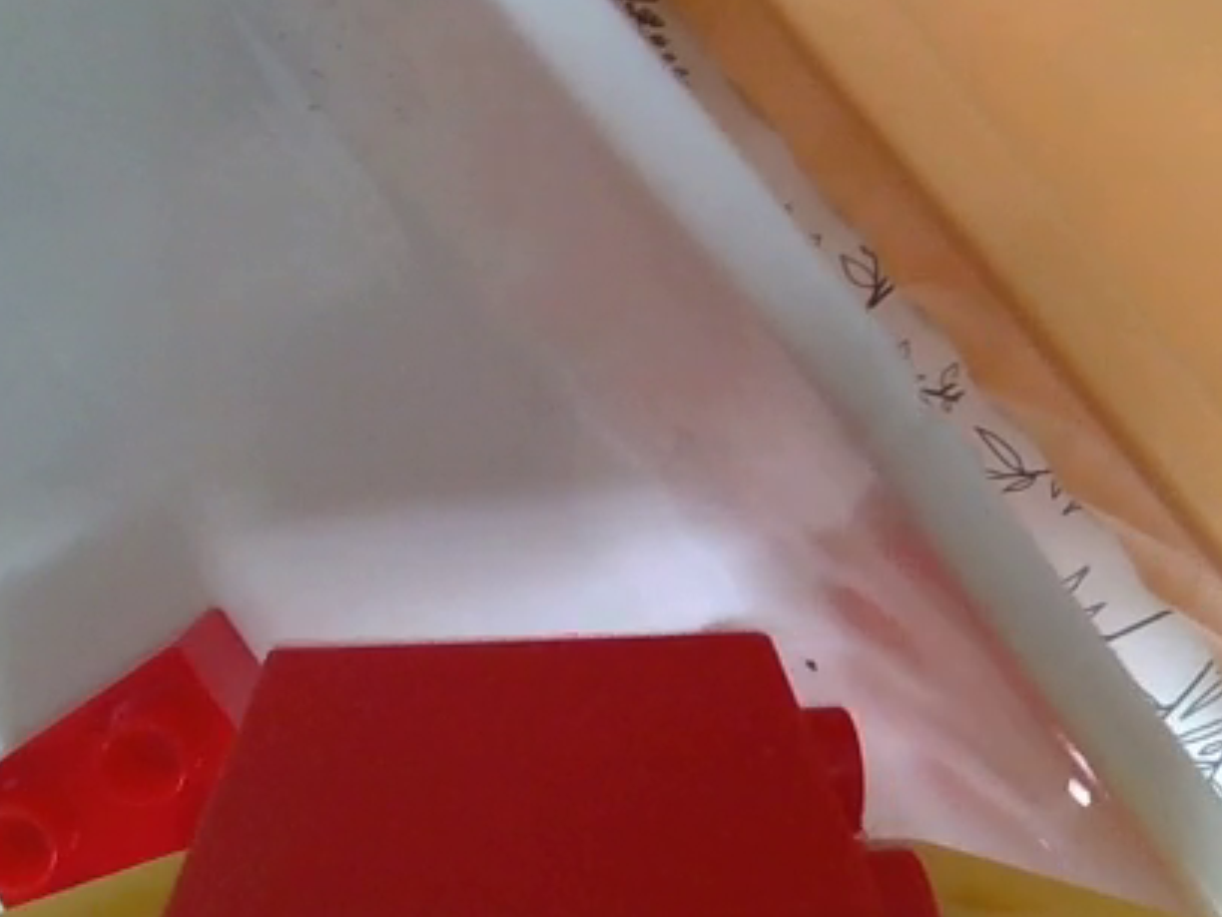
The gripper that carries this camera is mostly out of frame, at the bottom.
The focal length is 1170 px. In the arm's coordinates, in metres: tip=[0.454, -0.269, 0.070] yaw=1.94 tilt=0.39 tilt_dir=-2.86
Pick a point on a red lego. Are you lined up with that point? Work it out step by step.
Red lego: at (531, 858)
Going straight down, the gripper lands at: (562, 896)
Gap right in the image: about -0.002 m
Gap up in the image: about 0.014 m
Image right, in the arm's axes = (cos(yaw), sin(yaw)) = (cos(1.94), sin(1.94)) = (-0.361, 0.933)
Image up, in the arm's axes = (-sin(yaw), cos(yaw)) = (-0.933, -0.361)
Move = gap right * image right + gap up * image up = -0.002 * (-0.361, 0.933) + 0.014 * (-0.933, -0.361) = (-0.012, -0.007) m
New position = tip + move = (0.454, -0.269) + (-0.012, -0.007) = (0.442, -0.276) m
Distance to move = sqrt((-0.012)^2 + (-0.007)^2) = 0.014 m
Lined up (within 0.02 m)? 0.014 < 0.02, so yes
